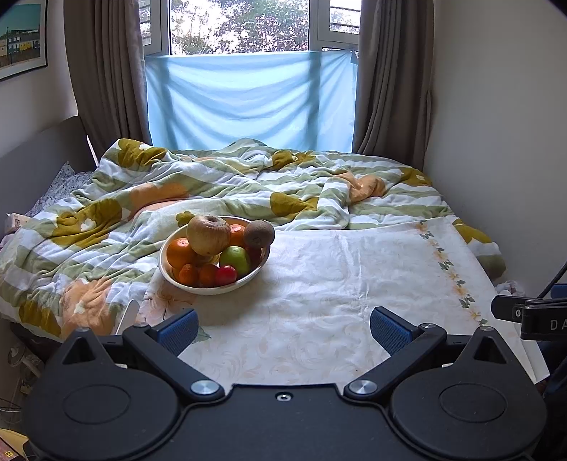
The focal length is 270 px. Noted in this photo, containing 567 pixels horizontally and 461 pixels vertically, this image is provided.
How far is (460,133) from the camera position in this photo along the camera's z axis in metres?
1.01

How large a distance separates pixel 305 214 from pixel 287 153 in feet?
1.93

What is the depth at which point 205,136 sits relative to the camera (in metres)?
1.55

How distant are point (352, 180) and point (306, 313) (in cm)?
78.9

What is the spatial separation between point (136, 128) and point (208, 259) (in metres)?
1.32

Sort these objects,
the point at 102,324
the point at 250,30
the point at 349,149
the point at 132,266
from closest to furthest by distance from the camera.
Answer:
the point at 102,324 < the point at 132,266 < the point at 250,30 < the point at 349,149

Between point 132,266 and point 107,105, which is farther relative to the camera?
point 107,105

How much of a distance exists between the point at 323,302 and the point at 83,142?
1.66 metres

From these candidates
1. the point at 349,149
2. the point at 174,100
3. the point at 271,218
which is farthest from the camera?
the point at 349,149

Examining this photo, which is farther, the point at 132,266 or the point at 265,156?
the point at 265,156

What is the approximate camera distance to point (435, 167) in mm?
1267

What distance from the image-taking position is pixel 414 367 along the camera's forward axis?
68mm

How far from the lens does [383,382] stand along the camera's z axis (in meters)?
0.06

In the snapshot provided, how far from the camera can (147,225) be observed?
805mm

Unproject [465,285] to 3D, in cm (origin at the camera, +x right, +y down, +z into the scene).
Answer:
(33.8, 9.6, 40.6)

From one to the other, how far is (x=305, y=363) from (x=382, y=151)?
145.3cm

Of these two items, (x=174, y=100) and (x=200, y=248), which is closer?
(x=200, y=248)

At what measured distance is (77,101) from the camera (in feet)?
3.64

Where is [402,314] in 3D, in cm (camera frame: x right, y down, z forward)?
(18.3, 12.6, 36.6)

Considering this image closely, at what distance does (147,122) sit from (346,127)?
3.951 ft

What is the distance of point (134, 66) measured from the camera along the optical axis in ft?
3.52

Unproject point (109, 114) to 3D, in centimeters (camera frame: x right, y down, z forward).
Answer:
(-98.7, -67.9, 118.9)

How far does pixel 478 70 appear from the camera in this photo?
0.77 metres
